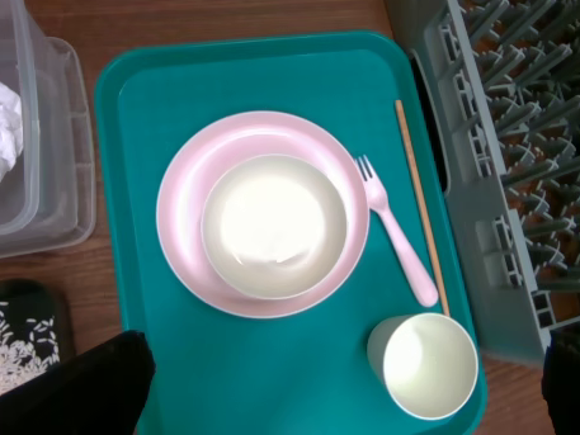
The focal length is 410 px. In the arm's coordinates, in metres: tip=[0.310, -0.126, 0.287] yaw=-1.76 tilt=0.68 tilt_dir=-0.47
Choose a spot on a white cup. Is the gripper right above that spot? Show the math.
White cup: pixel (421, 351)
Spot straight below the gripper: (277, 305)
Gap right in the picture: about 0.128 m
Gap up in the picture: about -0.040 m
Picture right, in the arm's axes = (cos(yaw), sin(yaw)) = (cos(-1.76), sin(-1.76)) = (-0.188, -0.982)
Picture up, in the arm's axes = (-sin(yaw), cos(yaw)) = (0.982, -0.188)
Move = gap right * picture right + gap up * picture up = 0.128 * (-0.188, -0.982) + (-0.040) * (0.982, -0.188) = (-0.063, -0.118) m
Goal = tip + move = (0.310, -0.126) + (-0.063, -0.118) = (0.247, -0.244) m
Length of the move = sqrt((-0.063)^2 + (-0.118)^2) = 0.134 m
Lined up (within 0.02 m)? 0.134 >= 0.02, so no
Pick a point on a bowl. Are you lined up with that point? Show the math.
Bowl: pixel (273, 217)
Spot straight below the gripper: (277, 305)
Gap right in the picture: about -0.007 m
Gap up in the picture: about 0.078 m
Picture right, in the arm's axes = (cos(yaw), sin(yaw)) = (cos(-1.76), sin(-1.76)) = (-0.188, -0.982)
Picture up, in the arm's axes = (-sin(yaw), cos(yaw)) = (0.982, -0.188)
Move = gap right * picture right + gap up * picture up = -0.007 * (-0.188, -0.982) + 0.078 * (0.982, -0.188) = (0.078, -0.008) m
Goal = tip + move = (0.310, -0.126) + (0.078, -0.008) = (0.388, -0.134) m
Length of the move = sqrt(0.078^2 + (-0.008)^2) = 0.078 m
Lined up (within 0.02 m)? 0.078 >= 0.02, so no
